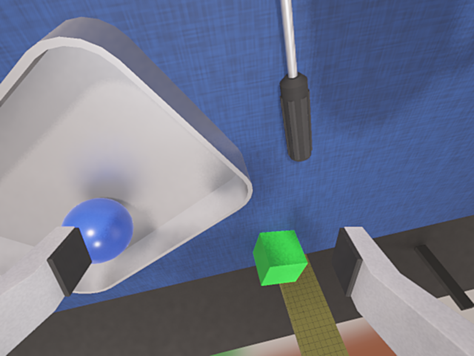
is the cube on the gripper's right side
Yes
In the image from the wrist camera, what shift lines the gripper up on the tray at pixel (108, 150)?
62 mm left, 17 mm up
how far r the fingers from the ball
77 mm
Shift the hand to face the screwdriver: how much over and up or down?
40 mm right, 47 mm up
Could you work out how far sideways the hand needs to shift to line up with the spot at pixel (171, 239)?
37 mm left
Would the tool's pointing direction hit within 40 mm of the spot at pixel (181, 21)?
No
